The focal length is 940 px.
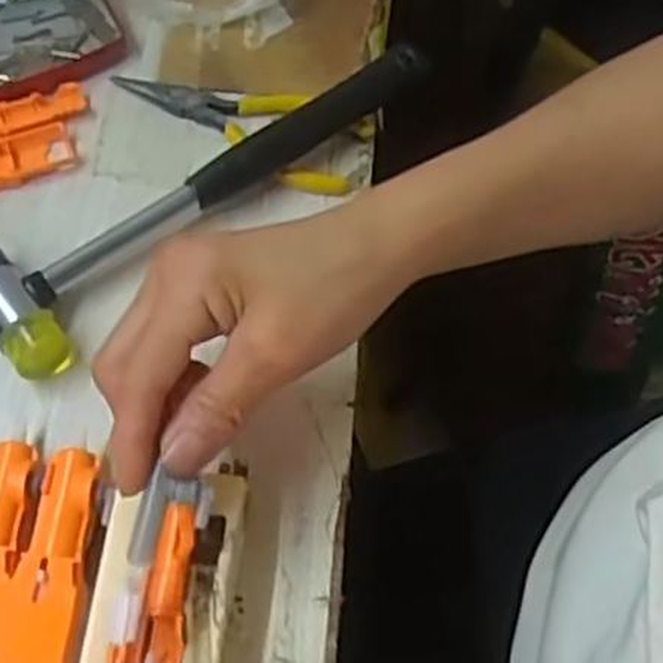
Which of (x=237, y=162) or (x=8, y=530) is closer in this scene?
(x=8, y=530)

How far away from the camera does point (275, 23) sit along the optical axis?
1.576ft

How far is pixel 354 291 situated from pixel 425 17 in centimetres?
33.8

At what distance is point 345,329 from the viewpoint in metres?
0.298

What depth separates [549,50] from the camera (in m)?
0.599

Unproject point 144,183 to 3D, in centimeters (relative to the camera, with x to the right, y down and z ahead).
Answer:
(-8.7, -6.9, 43.3)

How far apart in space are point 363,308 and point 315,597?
11.5 cm

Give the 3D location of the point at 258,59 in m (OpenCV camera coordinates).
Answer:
(-0.037, -0.139, 0.473)

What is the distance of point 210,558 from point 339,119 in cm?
21.3

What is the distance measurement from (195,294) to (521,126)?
0.485ft

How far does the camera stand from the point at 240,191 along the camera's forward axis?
419 mm

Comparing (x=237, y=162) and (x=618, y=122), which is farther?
(x=237, y=162)

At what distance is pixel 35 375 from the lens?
0.373m

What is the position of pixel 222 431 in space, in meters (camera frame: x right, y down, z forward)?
(-0.035, 0.031, 0.300)

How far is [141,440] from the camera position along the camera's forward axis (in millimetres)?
301

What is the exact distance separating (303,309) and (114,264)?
0.445 ft

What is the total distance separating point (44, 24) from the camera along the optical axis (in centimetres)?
47.9

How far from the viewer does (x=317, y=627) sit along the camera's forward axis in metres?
0.343

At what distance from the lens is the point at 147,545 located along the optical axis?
304 mm

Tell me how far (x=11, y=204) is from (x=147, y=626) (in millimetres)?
206
